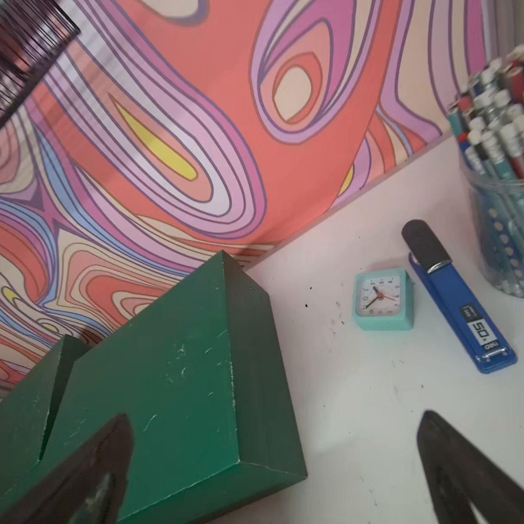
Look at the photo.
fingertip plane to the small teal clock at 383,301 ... 0.222 meters
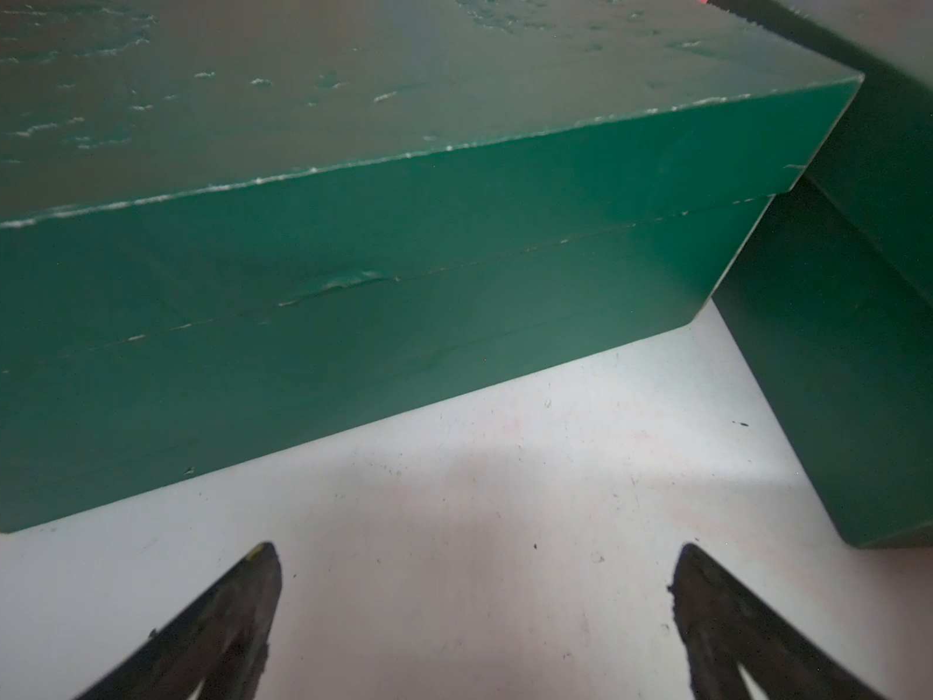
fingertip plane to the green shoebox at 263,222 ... 0.039 meters
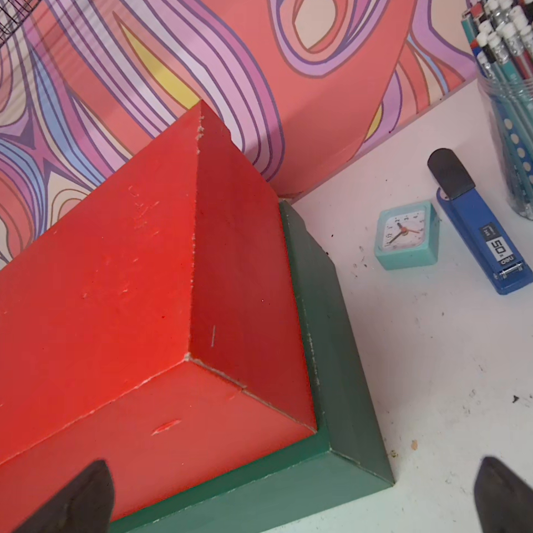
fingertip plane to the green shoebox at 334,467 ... 0.108 meters
